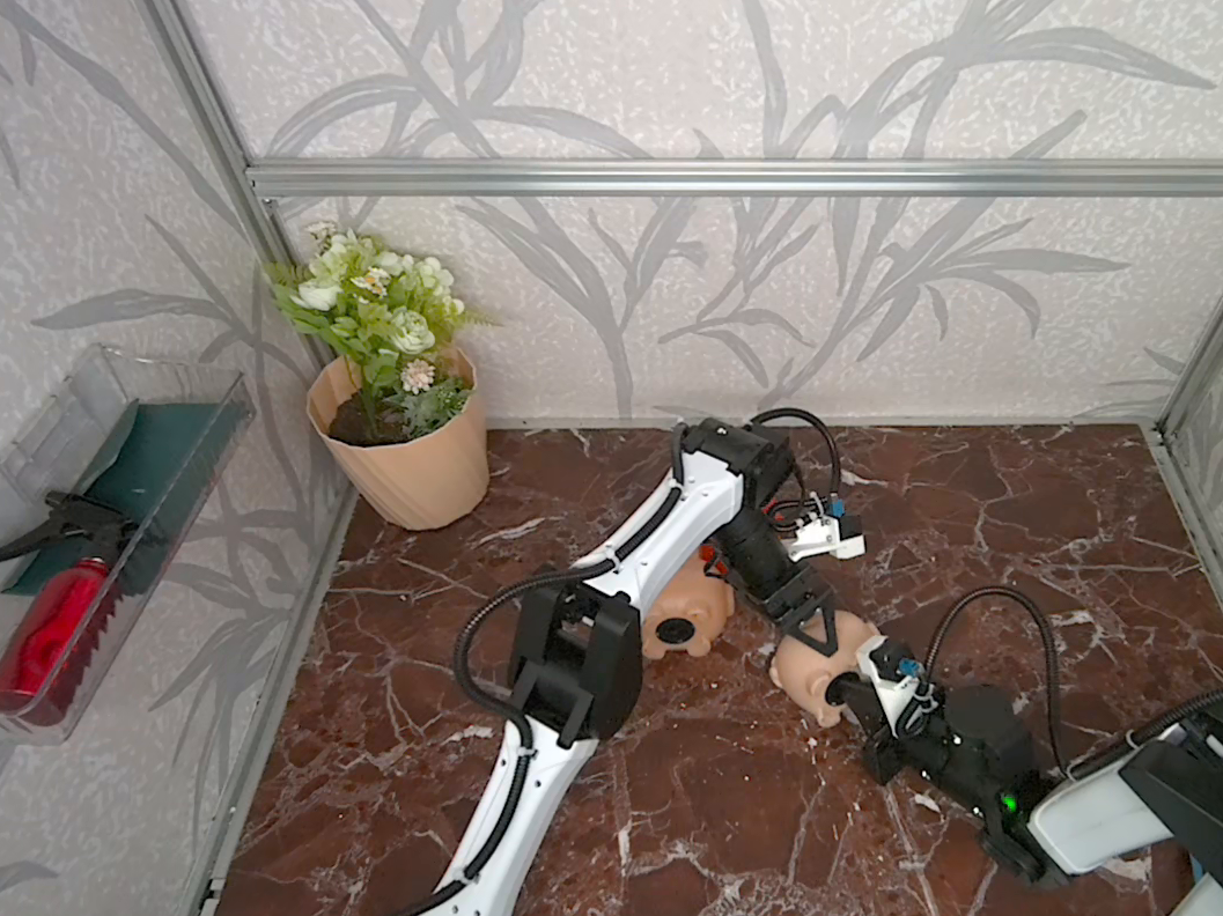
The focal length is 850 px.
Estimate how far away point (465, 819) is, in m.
0.876
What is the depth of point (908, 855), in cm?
85.3
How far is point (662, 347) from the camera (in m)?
1.174
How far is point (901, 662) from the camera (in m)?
0.771
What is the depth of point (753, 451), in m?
0.769
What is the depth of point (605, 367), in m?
1.202
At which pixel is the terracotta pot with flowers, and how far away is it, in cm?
(403, 416), 100.1 cm
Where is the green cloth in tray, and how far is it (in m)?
(145, 495), 0.725 m
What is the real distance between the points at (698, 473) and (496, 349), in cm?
54.9
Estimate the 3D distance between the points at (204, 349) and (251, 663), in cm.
36.7
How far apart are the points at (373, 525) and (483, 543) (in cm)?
14.9
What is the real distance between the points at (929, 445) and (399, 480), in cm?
70.7
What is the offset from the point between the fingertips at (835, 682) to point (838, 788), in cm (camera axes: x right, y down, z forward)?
0.2, 11.0, -0.3
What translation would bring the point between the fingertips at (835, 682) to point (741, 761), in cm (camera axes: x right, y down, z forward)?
-10.0, 8.9, 1.9
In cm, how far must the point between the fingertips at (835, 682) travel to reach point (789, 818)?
14.5
